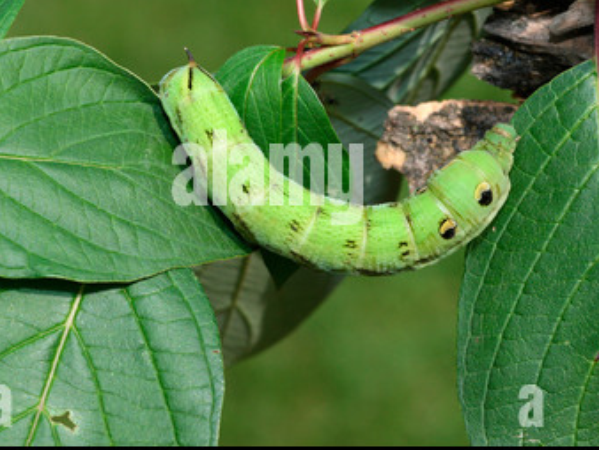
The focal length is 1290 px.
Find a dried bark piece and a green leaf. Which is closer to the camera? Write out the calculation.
Dried bark piece: pixel (435, 135), depth ≈ 20.7 cm
Green leaf: pixel (431, 43), depth ≈ 23.1 cm
Comparison: 20.7 < 23.1
Closer: dried bark piece
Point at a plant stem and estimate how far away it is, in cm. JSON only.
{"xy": [419, 20], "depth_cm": 19.3}
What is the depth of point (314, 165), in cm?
19.3
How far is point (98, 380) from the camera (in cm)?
18.6
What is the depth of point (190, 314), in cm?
18.9
